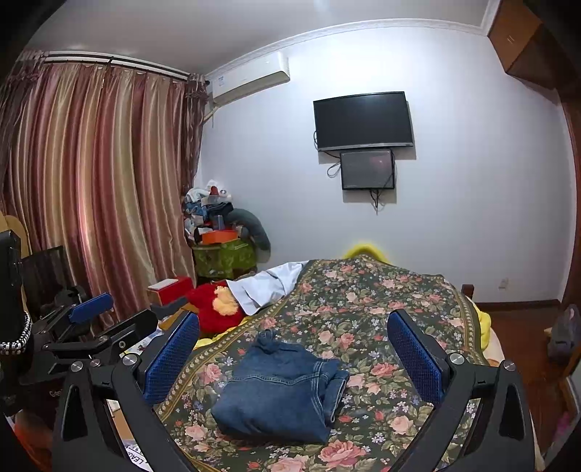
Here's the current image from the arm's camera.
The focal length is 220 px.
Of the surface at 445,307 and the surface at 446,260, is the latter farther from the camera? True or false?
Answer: true
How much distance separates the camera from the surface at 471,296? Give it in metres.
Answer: 0.85 m
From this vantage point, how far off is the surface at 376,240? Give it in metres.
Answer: 1.67 m
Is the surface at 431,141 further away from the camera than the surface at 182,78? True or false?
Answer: false
